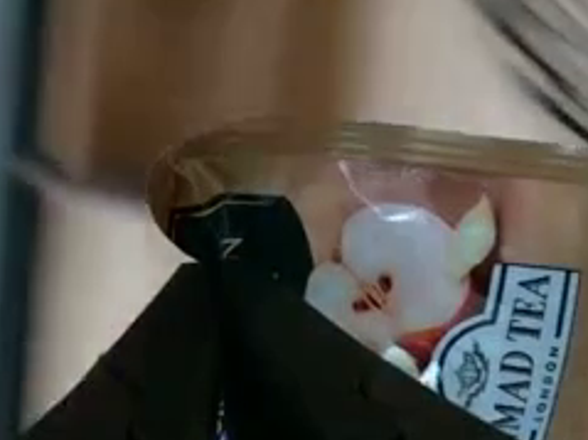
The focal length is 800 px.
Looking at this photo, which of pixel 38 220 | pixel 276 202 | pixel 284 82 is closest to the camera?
pixel 276 202

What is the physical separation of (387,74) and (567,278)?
13.0 cm

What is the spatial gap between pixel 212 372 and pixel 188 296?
17 mm

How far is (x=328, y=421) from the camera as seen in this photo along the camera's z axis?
0.067 metres

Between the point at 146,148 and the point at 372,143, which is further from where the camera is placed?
the point at 146,148

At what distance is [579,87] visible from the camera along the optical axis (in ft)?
0.678

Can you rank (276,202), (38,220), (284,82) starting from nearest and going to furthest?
(276,202) → (284,82) → (38,220)

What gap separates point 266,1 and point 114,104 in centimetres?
5.2

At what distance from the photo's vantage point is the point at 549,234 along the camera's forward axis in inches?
4.50

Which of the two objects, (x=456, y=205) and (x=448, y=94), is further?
(x=448, y=94)

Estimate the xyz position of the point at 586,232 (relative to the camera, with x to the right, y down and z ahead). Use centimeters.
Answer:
(3.8, 0.1, 11.5)

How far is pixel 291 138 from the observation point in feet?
0.342

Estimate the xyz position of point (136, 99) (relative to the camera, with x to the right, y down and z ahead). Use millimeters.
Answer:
(-46, -35, 227)

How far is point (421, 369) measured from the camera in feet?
0.380

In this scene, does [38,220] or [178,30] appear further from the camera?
[38,220]

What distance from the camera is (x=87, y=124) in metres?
0.220

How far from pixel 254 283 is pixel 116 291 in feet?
0.708

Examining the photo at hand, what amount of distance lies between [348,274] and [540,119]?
0.123 m

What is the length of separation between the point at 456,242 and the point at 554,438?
0.034 metres

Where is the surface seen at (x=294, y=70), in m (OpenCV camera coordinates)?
(-0.001, -0.042, 0.222)

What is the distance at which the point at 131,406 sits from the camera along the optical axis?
66 mm

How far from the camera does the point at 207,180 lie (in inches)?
4.11

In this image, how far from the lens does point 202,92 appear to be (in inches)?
9.41
